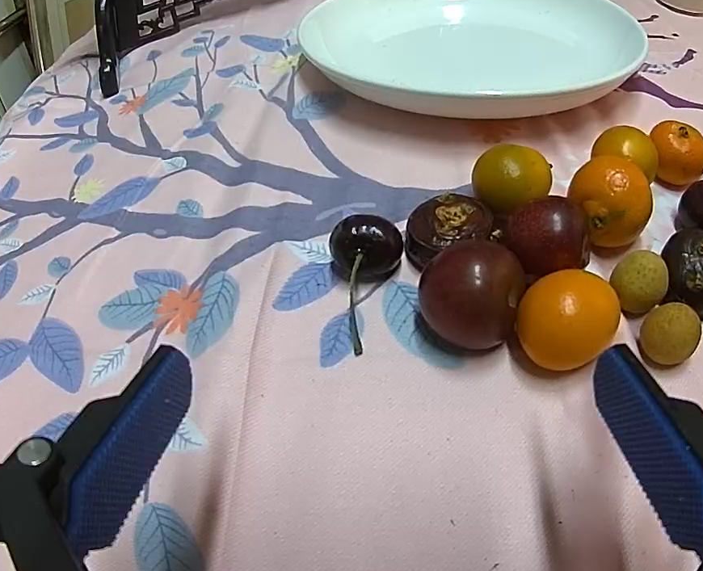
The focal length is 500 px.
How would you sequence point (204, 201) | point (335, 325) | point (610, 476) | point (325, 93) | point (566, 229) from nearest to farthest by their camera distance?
point (610, 476), point (566, 229), point (335, 325), point (204, 201), point (325, 93)

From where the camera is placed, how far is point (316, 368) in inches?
7.44

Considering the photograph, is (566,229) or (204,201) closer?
(566,229)

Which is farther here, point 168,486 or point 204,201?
point 204,201

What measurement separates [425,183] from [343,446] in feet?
0.462

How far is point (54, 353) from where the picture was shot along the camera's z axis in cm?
20.6

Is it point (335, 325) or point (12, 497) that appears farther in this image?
point (335, 325)

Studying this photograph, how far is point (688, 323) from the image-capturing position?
0.503 feet

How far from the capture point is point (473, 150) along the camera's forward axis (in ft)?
0.855

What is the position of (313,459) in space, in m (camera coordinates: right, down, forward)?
(-0.014, 0.061, 0.166)

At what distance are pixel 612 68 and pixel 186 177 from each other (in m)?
0.290

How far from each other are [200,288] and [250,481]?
0.095 meters

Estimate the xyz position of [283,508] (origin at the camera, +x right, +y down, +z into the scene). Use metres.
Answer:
(-0.024, 0.076, 0.155)

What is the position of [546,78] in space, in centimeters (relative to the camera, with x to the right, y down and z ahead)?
(13.1, -13.6, 29.4)

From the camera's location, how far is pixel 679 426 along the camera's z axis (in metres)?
0.074

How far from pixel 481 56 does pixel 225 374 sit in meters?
0.280

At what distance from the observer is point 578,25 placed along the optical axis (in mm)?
334

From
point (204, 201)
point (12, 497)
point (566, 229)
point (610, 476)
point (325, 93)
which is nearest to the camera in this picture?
point (12, 497)

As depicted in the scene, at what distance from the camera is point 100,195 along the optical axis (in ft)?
0.925

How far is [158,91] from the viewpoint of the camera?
1.185 feet

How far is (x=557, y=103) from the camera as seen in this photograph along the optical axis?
9.40 inches

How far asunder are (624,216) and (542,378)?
3.00 inches

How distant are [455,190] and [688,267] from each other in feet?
0.396
